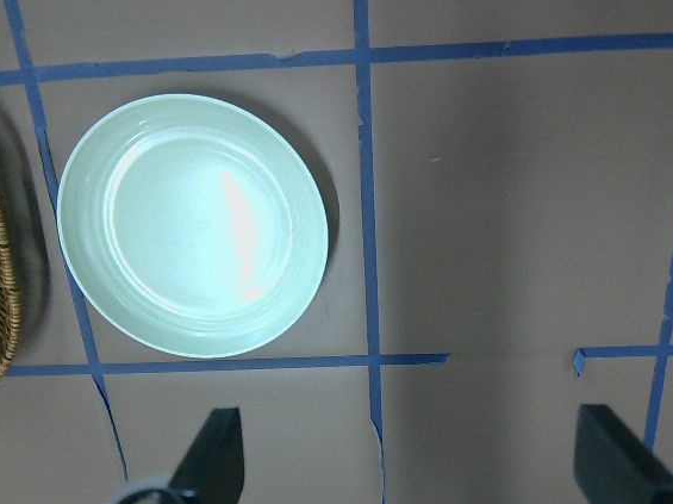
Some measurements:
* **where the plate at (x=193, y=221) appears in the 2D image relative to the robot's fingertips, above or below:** above
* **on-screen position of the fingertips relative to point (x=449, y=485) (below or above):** above
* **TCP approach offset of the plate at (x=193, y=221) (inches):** 10.8
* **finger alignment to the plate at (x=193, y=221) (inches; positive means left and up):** [+5.9, +1.2]
